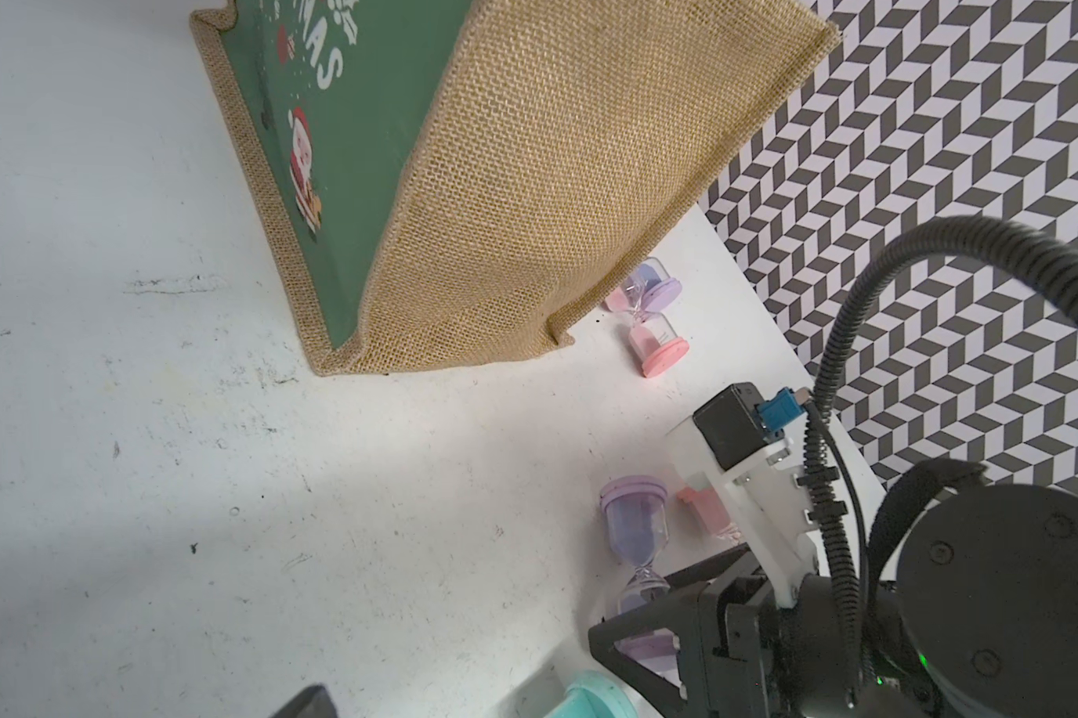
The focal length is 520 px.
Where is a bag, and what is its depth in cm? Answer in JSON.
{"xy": [493, 75], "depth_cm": 17.3}
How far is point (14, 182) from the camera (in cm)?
22.5
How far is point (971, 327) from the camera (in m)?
0.572
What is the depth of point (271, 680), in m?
0.197
